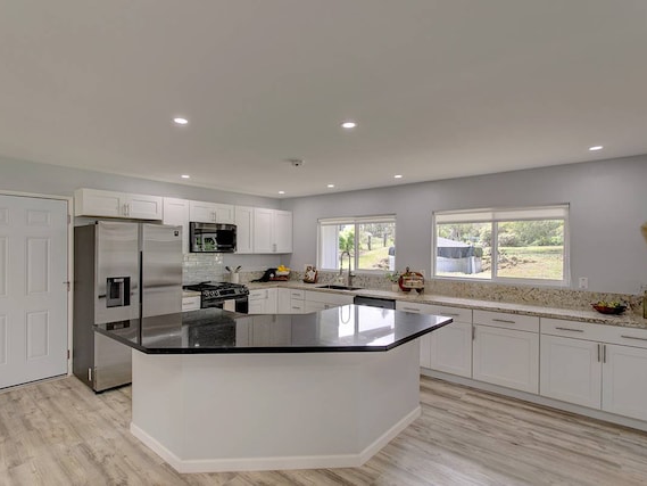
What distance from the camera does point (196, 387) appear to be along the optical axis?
2.25 metres

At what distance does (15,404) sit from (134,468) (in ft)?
6.19

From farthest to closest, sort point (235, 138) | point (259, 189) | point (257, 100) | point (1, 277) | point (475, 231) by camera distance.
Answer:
1. point (259, 189)
2. point (475, 231)
3. point (1, 277)
4. point (235, 138)
5. point (257, 100)

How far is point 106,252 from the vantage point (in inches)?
142

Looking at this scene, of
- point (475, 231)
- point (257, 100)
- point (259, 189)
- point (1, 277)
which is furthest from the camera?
point (259, 189)

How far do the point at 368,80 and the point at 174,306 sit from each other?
11.1 ft

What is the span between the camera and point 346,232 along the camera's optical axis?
5784 mm

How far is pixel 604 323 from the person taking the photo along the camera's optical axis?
3.12 meters

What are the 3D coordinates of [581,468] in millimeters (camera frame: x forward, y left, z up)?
(2465, -1755, -1533)

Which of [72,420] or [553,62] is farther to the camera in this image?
[72,420]

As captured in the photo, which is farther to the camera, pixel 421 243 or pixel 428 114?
pixel 421 243

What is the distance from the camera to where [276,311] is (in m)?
5.64

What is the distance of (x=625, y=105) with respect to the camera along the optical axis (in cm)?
226

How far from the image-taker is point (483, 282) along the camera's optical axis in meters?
4.31

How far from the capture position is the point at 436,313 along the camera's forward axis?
4044 millimetres

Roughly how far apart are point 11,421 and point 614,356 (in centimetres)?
513

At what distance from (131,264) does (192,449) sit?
223cm

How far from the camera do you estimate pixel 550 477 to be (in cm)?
235

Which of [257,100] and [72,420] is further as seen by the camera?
[72,420]

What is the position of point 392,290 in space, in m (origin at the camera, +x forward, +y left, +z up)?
(4.95, -0.96, -0.66)

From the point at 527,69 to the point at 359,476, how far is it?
254cm

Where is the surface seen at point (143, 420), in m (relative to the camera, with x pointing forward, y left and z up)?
(2.61, 1.34, -1.32)

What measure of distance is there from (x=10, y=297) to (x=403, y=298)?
13.8ft
